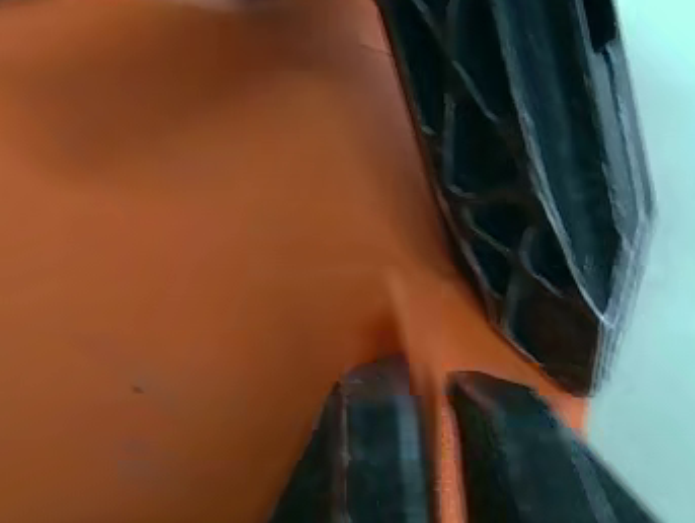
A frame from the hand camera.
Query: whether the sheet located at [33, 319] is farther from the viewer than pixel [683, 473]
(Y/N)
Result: N
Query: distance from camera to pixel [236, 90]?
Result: 0.125m
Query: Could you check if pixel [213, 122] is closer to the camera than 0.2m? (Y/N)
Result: Y
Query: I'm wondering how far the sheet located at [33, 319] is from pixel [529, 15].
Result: 0.077m
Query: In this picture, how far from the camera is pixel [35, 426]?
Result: 0.095m
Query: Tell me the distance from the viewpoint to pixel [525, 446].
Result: 0.075m
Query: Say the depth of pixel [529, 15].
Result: 0.109m
